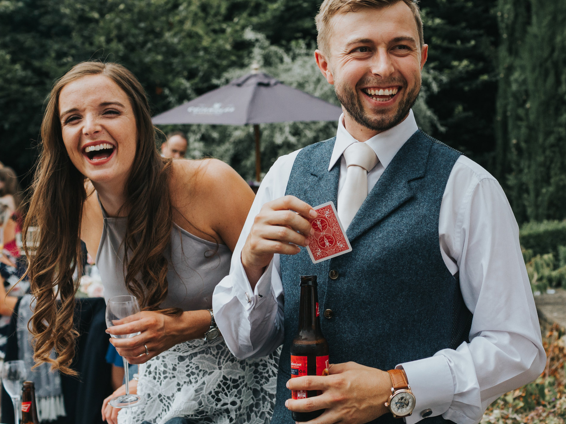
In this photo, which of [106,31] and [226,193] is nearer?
[226,193]

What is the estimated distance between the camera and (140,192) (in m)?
1.99

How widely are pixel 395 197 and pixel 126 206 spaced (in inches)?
39.0

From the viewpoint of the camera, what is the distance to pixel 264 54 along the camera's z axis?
12.0 metres

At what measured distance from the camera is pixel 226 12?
13.6m

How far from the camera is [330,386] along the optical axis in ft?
4.36

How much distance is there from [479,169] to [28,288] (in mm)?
3024

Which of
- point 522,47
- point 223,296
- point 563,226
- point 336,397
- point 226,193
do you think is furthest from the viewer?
point 522,47

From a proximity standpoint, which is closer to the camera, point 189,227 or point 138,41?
point 189,227

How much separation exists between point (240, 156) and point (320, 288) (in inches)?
415

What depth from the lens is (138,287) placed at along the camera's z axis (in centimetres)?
198

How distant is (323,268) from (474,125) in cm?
1233

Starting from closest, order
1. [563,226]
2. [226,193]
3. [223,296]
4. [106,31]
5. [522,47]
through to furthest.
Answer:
[223,296]
[226,193]
[563,226]
[522,47]
[106,31]

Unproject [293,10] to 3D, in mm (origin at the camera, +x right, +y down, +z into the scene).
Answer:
(237, -4460, 13214)

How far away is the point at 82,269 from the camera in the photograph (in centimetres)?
210

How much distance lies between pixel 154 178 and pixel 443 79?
10852 millimetres

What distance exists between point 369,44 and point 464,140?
12279mm

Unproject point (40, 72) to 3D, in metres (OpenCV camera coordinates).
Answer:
(-5.26, -3.03, 12.88)

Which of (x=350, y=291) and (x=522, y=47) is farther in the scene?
(x=522, y=47)

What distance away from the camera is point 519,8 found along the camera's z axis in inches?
364

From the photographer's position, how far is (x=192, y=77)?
13384 millimetres

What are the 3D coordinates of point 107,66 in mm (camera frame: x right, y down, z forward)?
(-598, -497, 2021)

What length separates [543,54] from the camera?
28.3ft
